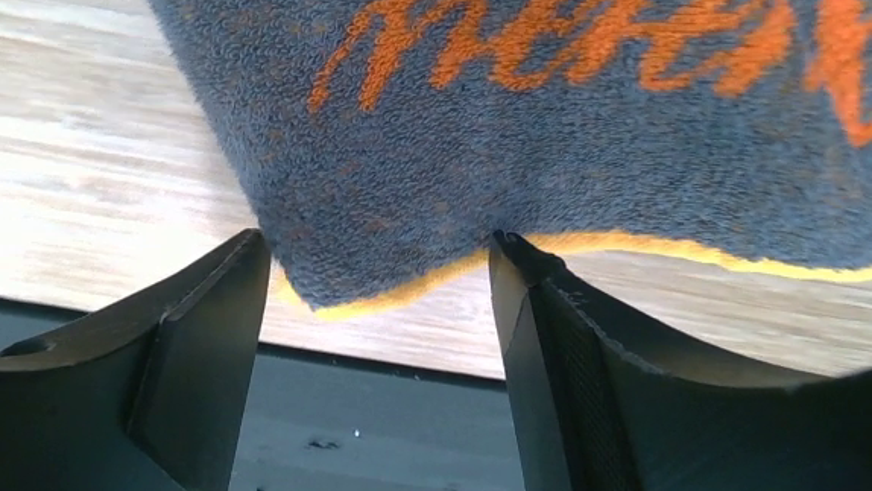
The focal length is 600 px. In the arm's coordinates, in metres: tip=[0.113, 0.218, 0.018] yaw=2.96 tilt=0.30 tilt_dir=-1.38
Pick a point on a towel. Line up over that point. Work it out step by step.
Towel: pixel (576, 28)
Going straight down, the gripper lands at: (378, 235)
Error right in the picture ~ 0.041 m
Error up in the picture ~ 0.054 m
Picture right, in the arm's axes = (cos(yaw), sin(yaw)) = (cos(2.96), sin(2.96)) = (-0.984, 0.181)
Picture up, in the arm's axes = (-sin(yaw), cos(yaw)) = (-0.181, -0.984)
Move = error right * picture right + error up * picture up = 0.041 * (-0.984, 0.181) + 0.054 * (-0.181, -0.984) = (-0.050, -0.046) m
Goal = tip + move = (0.113, 0.218) + (-0.050, -0.046) = (0.063, 0.172) m
Distance to move = sqrt((-0.050)**2 + (-0.046)**2) = 0.068 m
Already lined up (within 0.02 m)? 0.068 >= 0.02, so no
